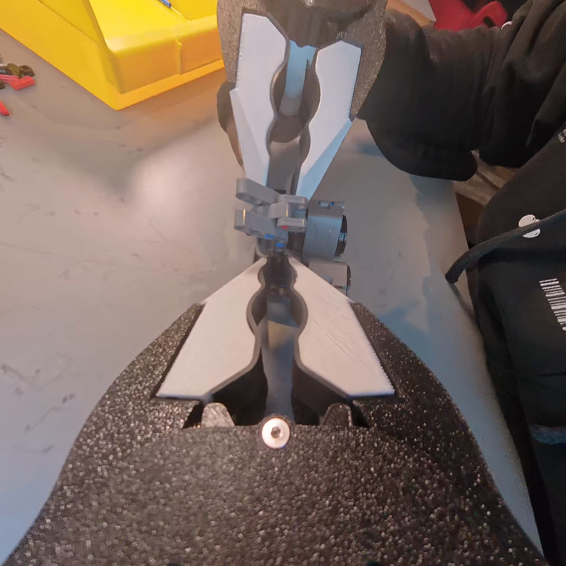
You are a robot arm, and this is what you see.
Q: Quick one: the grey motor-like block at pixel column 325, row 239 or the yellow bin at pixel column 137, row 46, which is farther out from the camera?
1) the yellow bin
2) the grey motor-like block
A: 1)
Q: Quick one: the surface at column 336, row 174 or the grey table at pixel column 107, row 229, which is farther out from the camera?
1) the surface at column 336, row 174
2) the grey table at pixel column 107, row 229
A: 1)
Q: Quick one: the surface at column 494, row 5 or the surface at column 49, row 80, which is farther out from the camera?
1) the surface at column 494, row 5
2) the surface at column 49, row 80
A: 1)
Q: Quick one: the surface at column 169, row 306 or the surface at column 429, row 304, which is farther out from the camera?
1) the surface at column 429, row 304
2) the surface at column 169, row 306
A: 1)
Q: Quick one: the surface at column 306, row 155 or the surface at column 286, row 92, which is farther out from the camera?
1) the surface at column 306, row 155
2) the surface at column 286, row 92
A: 2)
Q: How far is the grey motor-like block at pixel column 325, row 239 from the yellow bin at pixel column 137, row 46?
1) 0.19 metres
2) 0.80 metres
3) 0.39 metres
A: 1)
